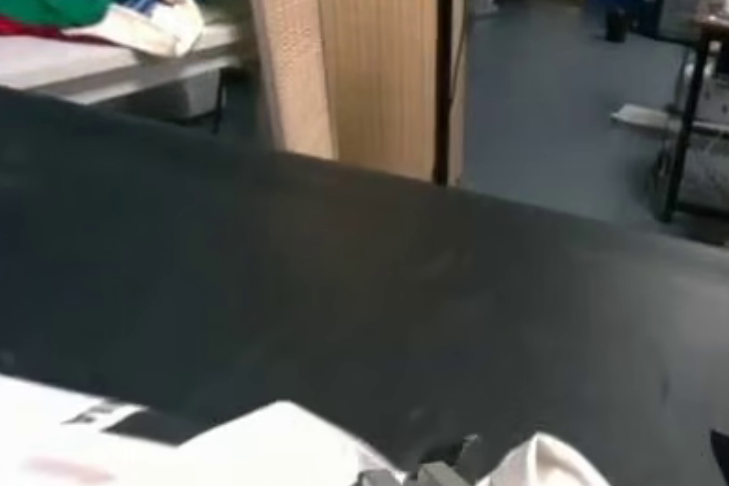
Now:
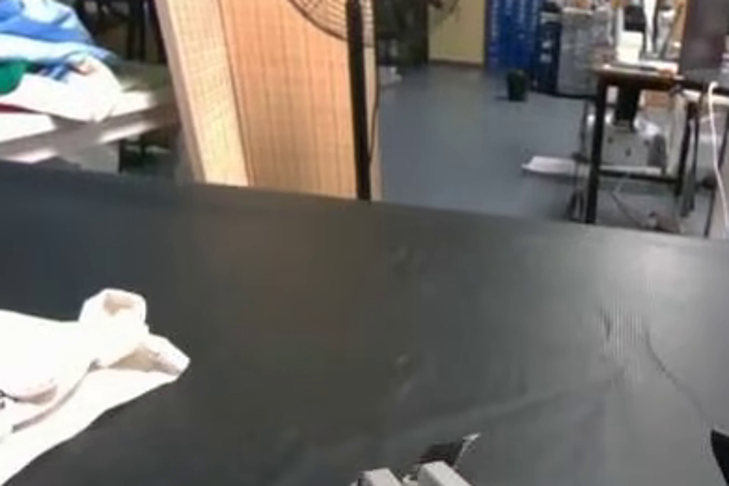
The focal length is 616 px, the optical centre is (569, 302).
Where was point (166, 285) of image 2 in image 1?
[191, 279]
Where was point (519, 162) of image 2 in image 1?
[608, 111]
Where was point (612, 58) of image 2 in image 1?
[719, 8]
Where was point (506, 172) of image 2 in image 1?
[593, 121]
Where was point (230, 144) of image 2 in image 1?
[310, 81]
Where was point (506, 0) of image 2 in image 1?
out of view
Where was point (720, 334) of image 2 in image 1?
out of view
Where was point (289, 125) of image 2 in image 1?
[377, 59]
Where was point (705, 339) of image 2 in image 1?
out of view
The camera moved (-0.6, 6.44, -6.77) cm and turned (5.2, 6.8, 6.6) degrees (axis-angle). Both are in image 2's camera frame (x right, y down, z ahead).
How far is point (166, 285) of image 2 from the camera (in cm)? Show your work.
Match in image 1: (191, 279)
Lens distortion: small
Corrected for the turn = (191, 279) rotated by (-5.2, -6.8, -6.6) degrees = (83, 387)
Disparity in y = 387 - 285 = 102 px
Pixels from centre = 387 - 302 = 85 px
Depth = (focal length * move down - pixels from centre * move ahead) / disparity = (616 * 6.44 - 85 * (-6.77)) / 102 = (3967.04 - (-575.45)) / 102 = 4542.49 / 102 = 44.5 cm
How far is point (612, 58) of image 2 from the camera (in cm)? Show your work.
Match in image 1: (719, 8)
Lens distortion: small
Corrected for the turn = (719, 8) rotated by (-5.2, -6.8, -6.6) degrees = (610, 68)
Disparity in y = 68 - 58 = 10 px
Pixels from centre = 68 - 302 = -234 px
Depth = (focal length * move down - pixels from centre * move ahead) / disparity = (616 * 6.44 - (-234) * (-6.77)) / 10 = (3967.04 - 1584.18) / 10 = 2382.86 / 10 = 238.3 cm
